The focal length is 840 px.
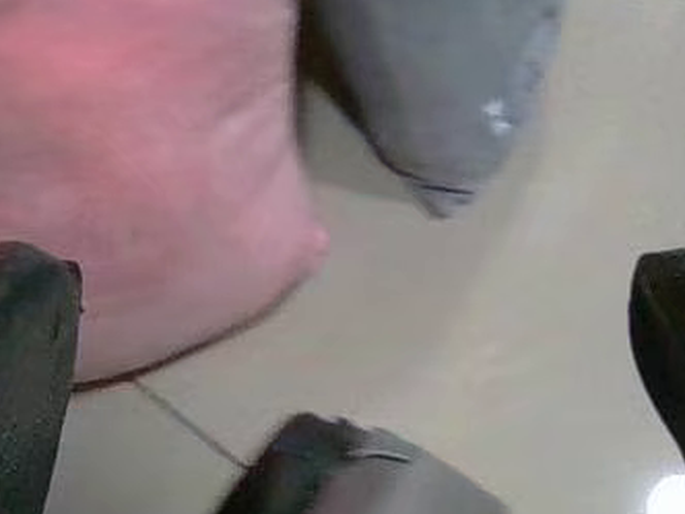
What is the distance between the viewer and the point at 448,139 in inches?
22.60

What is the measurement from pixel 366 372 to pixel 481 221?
14.8cm

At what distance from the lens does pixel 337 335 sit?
0.573 m

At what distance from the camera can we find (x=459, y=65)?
0.526 metres

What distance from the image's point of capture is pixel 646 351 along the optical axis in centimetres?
10.4

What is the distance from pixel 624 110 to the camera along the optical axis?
0.702 meters

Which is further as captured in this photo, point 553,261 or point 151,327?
point 553,261

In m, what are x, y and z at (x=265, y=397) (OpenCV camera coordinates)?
(-0.051, 0.091, 0.548)

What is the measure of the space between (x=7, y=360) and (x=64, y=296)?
0.020 meters

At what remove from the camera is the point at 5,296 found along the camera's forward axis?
0.081 meters

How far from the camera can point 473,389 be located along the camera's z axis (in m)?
0.570

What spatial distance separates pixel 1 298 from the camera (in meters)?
0.080

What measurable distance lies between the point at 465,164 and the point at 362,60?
11.5 centimetres

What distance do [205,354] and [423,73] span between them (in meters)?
0.231

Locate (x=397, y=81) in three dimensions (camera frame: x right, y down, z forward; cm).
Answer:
(3.4, -11.2, 53.6)

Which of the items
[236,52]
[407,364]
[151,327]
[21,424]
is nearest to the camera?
[21,424]

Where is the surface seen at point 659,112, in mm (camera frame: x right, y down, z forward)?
(263, -120, 709)

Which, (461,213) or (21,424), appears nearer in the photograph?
(21,424)

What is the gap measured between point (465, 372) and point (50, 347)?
0.502 metres

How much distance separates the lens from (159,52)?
35.4 centimetres

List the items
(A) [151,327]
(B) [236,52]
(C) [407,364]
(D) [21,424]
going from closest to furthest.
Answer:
(D) [21,424] < (B) [236,52] < (A) [151,327] < (C) [407,364]

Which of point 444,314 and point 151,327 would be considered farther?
point 444,314

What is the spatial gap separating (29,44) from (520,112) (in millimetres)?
372
